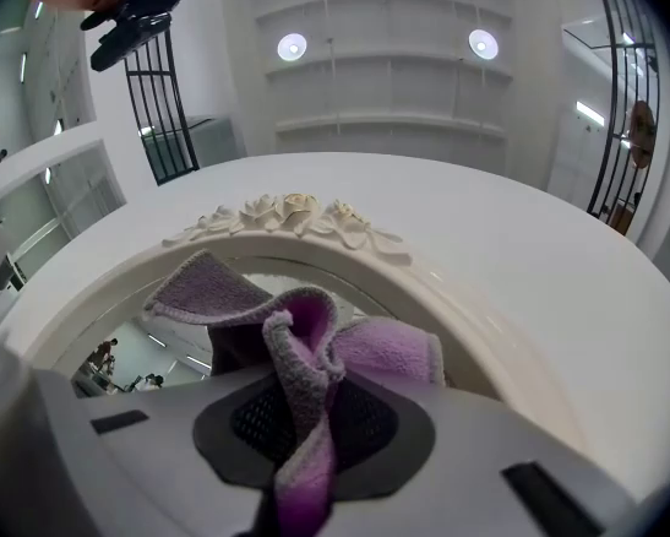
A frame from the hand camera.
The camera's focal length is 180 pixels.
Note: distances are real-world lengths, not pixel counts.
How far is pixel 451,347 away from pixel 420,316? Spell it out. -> twenty-eight millimetres
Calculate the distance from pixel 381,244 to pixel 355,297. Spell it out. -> fifty-four millimetres
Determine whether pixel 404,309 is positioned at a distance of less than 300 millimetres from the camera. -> yes
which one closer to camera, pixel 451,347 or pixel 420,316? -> pixel 451,347
